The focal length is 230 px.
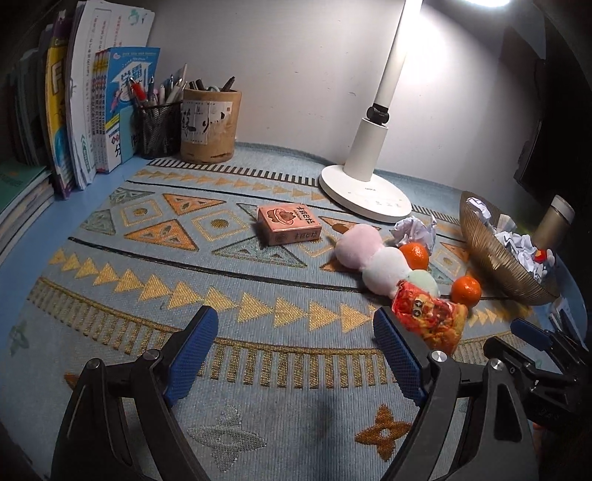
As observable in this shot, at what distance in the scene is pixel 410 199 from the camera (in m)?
0.390

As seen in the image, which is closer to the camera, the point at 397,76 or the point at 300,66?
the point at 397,76

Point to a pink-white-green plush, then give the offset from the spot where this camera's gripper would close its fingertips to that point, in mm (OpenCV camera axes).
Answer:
[381, 265], offset (78, -19, 60)

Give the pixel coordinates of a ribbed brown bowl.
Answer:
(491, 259)

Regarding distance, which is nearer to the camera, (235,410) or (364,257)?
(235,410)

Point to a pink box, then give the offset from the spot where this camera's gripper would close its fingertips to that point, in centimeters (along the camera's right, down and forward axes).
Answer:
[289, 223], offset (-0.4, -5.8, 8.6)

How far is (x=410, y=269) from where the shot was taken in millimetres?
193

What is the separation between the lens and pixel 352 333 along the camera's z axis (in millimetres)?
162

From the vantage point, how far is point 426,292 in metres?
0.164

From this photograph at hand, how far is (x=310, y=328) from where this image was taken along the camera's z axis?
160 millimetres

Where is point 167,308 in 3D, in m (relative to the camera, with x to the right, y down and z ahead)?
(-0.092, 0.045, 0.144)

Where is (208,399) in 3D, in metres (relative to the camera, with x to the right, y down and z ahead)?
(-0.050, 0.090, 0.106)

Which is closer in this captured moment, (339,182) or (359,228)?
(359,228)

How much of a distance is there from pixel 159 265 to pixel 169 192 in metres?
0.126

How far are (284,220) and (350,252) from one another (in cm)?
7.0

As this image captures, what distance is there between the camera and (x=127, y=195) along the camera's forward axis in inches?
9.15

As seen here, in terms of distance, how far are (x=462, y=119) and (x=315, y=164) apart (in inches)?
13.56

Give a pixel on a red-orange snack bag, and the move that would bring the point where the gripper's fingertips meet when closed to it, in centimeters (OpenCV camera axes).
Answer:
(428,319), offset (10.3, 2.0, 1.4)

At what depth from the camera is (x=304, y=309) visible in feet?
0.560

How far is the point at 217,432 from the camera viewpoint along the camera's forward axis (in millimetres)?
91

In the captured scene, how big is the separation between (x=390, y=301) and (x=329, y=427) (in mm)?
127
